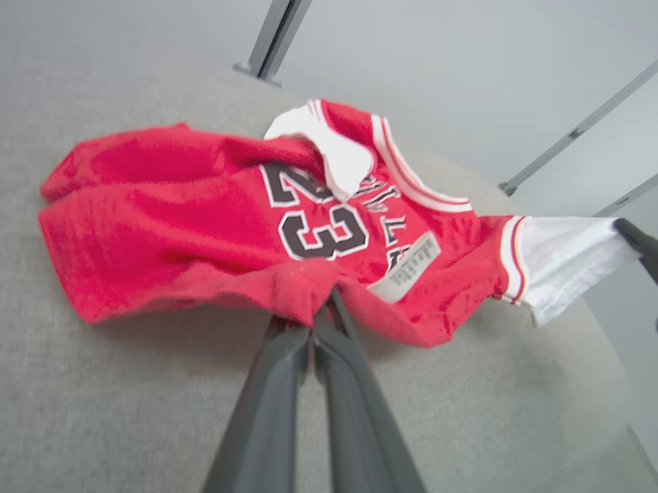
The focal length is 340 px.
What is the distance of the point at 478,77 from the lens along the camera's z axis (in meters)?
0.87

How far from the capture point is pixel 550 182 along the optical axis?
1232 millimetres

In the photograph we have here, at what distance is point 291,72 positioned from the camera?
74.8 cm

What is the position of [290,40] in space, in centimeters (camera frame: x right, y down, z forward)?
(-8.0, -42.4, 69.4)

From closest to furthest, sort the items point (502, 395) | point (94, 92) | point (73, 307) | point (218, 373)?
point (73, 307), point (218, 373), point (94, 92), point (502, 395)

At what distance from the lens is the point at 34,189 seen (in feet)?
0.58

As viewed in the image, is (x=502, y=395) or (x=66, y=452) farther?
(x=502, y=395)

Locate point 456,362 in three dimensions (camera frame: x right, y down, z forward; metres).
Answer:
(0.112, 0.102, 0.292)

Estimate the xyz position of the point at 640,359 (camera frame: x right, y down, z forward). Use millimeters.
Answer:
(894, 325, 932)

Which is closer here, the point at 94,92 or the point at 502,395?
the point at 94,92

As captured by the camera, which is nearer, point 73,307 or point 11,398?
point 11,398

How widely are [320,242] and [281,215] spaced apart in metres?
0.04

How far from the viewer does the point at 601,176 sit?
1.11m

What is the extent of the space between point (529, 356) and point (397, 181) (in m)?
0.25

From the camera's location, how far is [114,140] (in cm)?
18.1

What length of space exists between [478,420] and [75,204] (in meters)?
0.32

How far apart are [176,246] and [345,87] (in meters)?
0.74

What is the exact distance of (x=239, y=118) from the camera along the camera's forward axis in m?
0.32

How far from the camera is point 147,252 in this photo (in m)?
0.17

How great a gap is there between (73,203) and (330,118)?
273mm

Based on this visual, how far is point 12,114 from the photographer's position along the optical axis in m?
0.20

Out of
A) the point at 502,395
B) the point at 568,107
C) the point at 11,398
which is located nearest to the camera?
the point at 11,398

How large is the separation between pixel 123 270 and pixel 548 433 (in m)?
0.39
